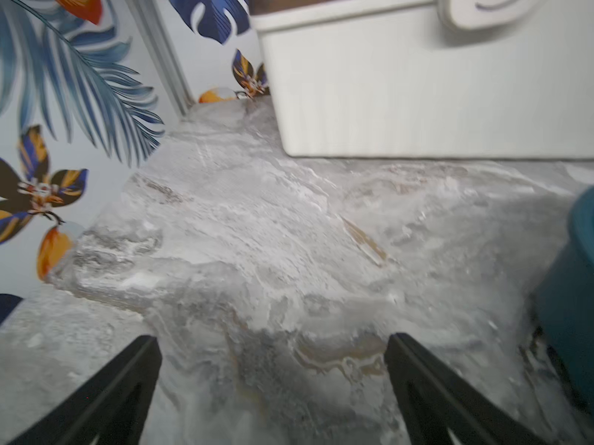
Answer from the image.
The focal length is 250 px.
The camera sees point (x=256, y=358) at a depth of 155 mm.
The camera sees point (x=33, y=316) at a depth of 193 mm.
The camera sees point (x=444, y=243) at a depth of 193 mm.
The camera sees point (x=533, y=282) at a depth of 169 mm.
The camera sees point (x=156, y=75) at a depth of 400 mm.
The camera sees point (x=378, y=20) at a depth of 175 mm.
